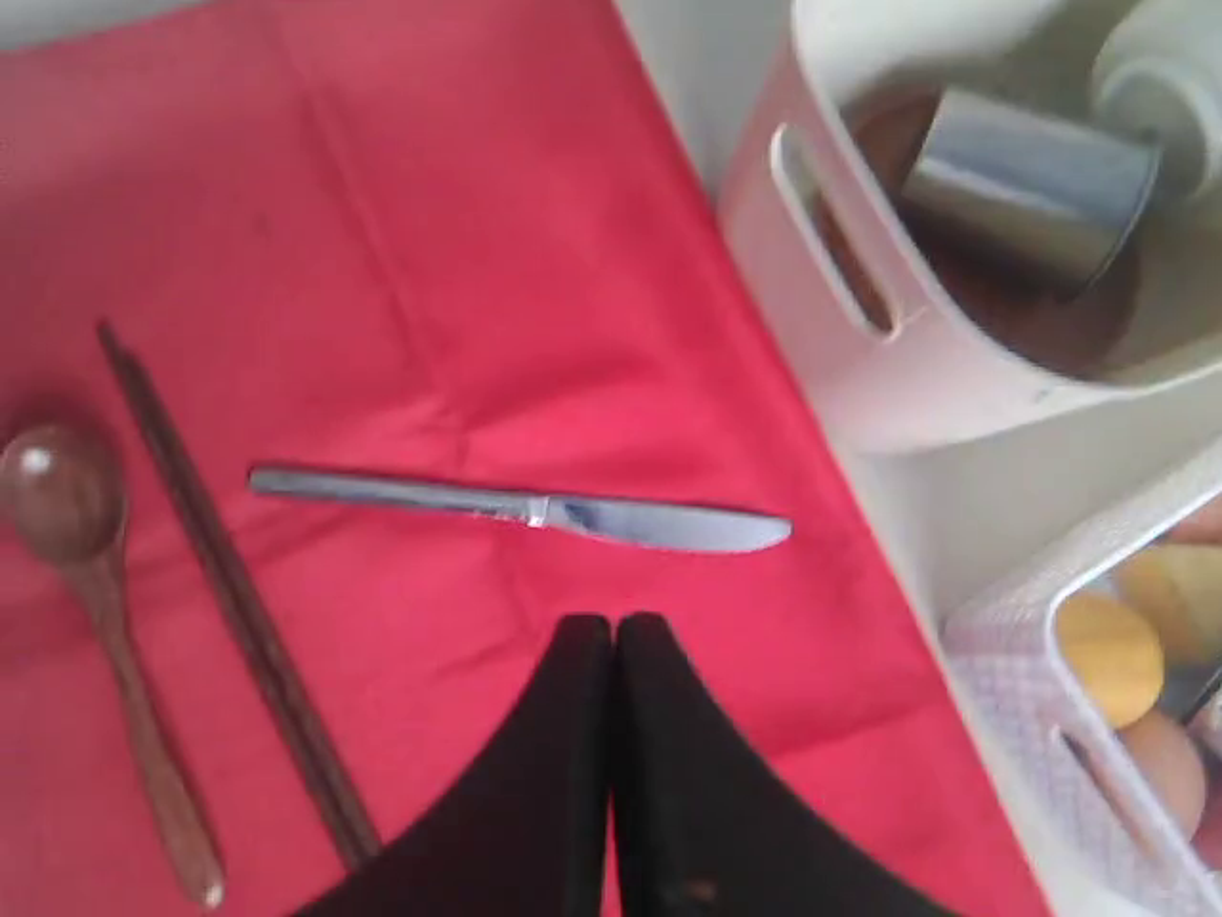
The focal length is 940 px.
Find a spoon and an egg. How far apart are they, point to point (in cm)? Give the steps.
Spoon: at (62, 486), depth ~ 33.8 cm
Egg: at (1156, 740), depth ~ 34.5 cm
Difference across the image ~ 40.4 cm
Depth difference = 34.5 - 33.8 = 0.7 cm
Distance = sqrt(difference across the image**2 + depth difference**2) = sqrt(40.4**2 + 0.7**2) = 40.4 cm
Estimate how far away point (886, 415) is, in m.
0.346
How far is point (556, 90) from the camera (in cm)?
41.4
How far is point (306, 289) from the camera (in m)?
0.377
